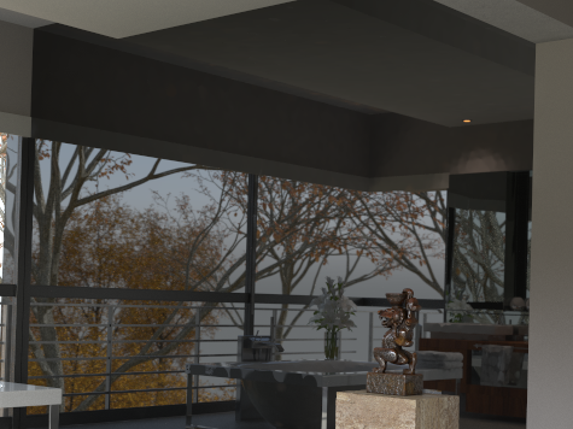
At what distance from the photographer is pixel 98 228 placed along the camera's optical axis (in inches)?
289

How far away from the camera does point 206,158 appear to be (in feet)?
22.1

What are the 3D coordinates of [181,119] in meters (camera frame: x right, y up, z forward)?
(-0.68, 0.61, 6.91)

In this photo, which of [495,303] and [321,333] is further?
[321,333]

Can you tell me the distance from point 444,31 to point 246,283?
1867 mm

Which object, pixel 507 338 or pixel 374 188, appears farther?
pixel 374 188

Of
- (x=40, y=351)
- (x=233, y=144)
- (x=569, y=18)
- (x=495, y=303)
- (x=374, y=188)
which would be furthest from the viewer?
(x=40, y=351)

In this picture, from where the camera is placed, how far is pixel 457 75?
5674mm

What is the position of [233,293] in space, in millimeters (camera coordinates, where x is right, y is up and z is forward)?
(-325, -483, 6513)

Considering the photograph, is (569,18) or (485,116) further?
(485,116)

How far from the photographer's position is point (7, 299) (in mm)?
11766

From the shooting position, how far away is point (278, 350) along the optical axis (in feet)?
20.5

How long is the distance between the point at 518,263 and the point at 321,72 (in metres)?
1.65

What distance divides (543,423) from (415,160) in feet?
4.97

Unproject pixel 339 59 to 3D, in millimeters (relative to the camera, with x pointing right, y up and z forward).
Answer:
(294, 872, 6159)

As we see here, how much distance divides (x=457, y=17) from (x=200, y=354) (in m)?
2.54

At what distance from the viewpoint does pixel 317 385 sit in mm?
6062

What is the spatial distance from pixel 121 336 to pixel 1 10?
8.05 feet

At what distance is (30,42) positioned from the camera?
7.93m

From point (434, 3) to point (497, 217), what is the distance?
121cm

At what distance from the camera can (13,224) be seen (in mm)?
12047

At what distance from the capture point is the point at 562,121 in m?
5.30

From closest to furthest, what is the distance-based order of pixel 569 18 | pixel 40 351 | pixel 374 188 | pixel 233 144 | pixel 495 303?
pixel 569 18, pixel 495 303, pixel 374 188, pixel 233 144, pixel 40 351
